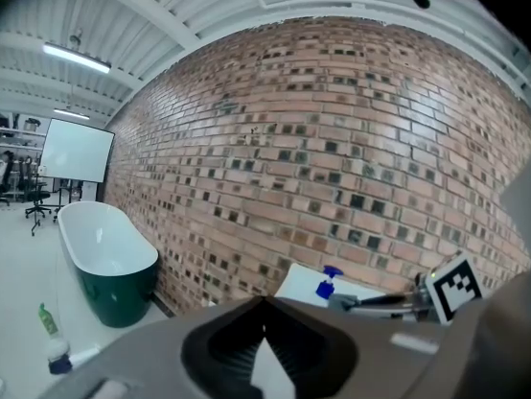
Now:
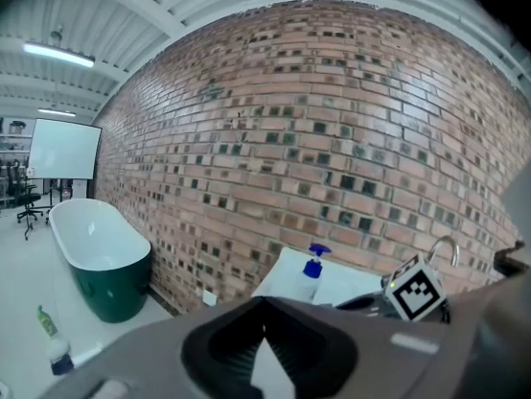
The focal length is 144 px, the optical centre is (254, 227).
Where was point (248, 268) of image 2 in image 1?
[256, 282]
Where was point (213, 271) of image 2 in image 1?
[220, 284]
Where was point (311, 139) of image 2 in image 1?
[322, 158]
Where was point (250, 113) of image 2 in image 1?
[263, 130]
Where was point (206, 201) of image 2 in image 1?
[217, 214]
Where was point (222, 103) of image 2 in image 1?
[236, 118]
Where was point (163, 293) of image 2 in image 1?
[167, 302]
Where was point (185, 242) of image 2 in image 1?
[193, 252]
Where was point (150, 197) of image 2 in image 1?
[160, 205]
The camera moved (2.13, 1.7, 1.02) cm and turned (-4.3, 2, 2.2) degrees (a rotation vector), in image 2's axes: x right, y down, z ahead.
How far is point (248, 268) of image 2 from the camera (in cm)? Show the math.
Match in image 1: (256, 282)
Lens distortion: small
Without the rotation = (256, 282) rotated by (4.3, -2, -2.2) degrees = (253, 270)
Disparity in x = 253 - 248 = 5 px, too small to triangulate
Depth by eye ≈ 61.5 cm
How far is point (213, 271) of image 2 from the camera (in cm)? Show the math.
Match in image 1: (220, 284)
Lens distortion: small
Without the rotation = (220, 284) rotated by (4.3, -2, -2.2) degrees = (218, 274)
Disparity in x = 218 - 213 = 5 px, too small to triangulate
Depth by eye ≈ 69.5 cm
